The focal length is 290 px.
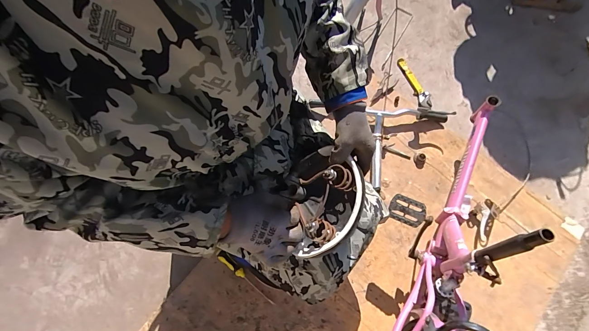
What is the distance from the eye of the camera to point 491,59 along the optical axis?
1.221 metres

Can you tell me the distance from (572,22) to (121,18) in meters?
1.813

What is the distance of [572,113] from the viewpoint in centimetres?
117.8

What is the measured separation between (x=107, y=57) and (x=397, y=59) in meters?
1.207

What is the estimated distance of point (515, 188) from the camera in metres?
1.049

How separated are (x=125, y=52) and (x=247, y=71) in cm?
10.1

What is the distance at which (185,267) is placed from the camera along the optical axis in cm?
96.0

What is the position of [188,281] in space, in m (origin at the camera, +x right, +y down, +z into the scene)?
(-0.350, 0.385, 0.944)

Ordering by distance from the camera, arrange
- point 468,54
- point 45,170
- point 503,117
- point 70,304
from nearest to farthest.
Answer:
1. point 45,170
2. point 70,304
3. point 503,117
4. point 468,54

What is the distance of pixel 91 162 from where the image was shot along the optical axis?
0.237 metres

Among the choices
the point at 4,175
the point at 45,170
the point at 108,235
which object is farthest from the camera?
the point at 108,235

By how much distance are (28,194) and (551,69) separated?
1.702m

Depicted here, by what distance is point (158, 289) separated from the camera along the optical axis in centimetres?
94.0

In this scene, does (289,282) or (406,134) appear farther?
(406,134)

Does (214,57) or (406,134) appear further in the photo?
(406,134)

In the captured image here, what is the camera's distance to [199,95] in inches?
10.69

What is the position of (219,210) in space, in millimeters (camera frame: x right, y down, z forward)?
(-111, 66, 420)

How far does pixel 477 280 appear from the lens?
38.93 inches

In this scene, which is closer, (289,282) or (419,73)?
(289,282)

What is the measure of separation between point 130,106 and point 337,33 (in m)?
0.357

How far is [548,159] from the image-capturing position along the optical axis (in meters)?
1.129

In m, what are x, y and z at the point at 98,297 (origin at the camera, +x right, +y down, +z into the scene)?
(-0.640, 0.433, 0.934)

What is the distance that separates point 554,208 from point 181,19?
1.373m
